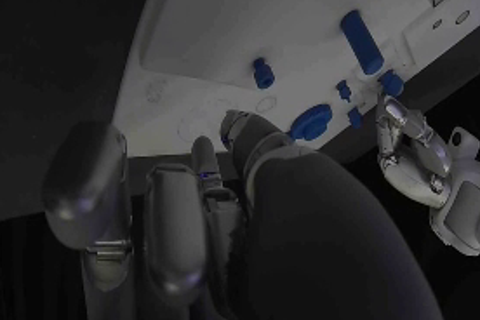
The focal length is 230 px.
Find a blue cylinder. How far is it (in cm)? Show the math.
Pixel: (357, 35)
Endpoints: (348, 15), (377, 72)
Apparent span = sqrt((377 - 348)**2 + (72 - 15)**2) = 64 px
Physical span ~ 4.1 cm
Depth = focal length * physical span / apparent span = 230 * 4.1 / 64 = 14.7 cm
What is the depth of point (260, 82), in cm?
16.0
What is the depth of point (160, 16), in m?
0.10
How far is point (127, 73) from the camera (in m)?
0.14
